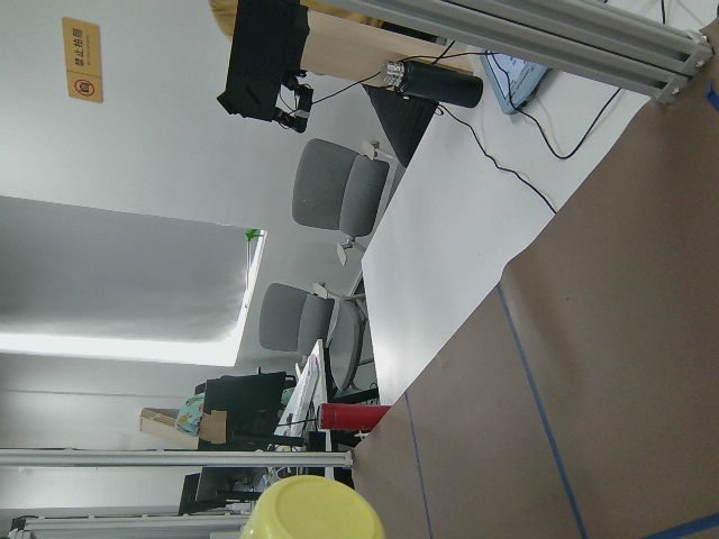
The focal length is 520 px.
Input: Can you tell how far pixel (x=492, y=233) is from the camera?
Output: Maybe 106.4 centimeters.
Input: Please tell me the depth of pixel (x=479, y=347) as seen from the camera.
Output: Pixel (x=479, y=347) sits about 87.1 centimeters away.
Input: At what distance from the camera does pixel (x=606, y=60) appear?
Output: It's roughly 50.1 centimeters from the lens.
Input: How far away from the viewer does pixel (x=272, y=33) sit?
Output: 109.0 centimeters, roughly.
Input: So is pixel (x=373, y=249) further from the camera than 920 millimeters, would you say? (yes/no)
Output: yes
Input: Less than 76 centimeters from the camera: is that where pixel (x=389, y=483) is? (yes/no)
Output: no
